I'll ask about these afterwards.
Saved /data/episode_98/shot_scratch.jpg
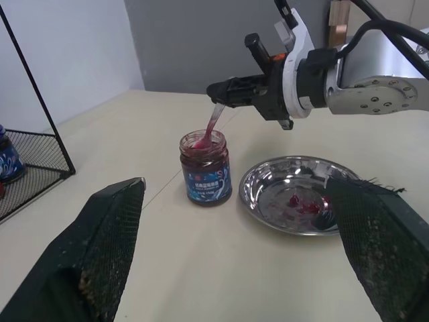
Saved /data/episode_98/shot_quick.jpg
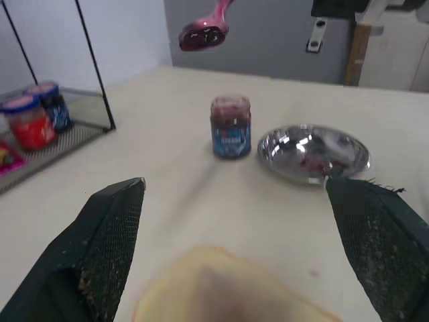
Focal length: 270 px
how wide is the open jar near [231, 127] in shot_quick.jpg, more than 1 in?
yes
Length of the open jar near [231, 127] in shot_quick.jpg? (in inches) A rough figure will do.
That's around 3 in.
